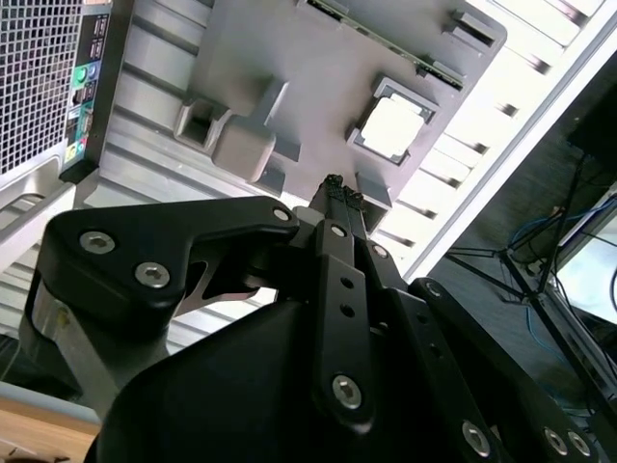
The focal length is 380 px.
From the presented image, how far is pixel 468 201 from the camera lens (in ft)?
1.261

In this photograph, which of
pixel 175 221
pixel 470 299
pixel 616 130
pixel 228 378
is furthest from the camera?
pixel 470 299

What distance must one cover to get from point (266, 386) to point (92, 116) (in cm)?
34.2

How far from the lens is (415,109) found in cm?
31.8

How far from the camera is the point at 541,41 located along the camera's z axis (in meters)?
0.305

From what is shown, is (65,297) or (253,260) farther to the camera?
(253,260)

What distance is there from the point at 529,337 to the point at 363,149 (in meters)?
1.641

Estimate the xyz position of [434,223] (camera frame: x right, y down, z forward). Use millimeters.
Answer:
(133, -7, 399)

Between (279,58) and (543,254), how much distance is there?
1306 millimetres

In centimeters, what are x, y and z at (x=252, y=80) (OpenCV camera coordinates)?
(-4.7, -12.7, 32.5)

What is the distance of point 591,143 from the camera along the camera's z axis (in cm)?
114.2

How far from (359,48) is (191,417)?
12.28 inches

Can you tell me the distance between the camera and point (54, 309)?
0.076 meters

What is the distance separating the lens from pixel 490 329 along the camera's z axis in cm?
160.1

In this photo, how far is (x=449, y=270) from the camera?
145.7 centimetres

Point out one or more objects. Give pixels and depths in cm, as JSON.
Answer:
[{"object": "cpu", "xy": [393, 129], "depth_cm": 32.6}]

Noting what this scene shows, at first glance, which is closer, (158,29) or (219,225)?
(219,225)

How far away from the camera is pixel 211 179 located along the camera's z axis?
0.381 metres
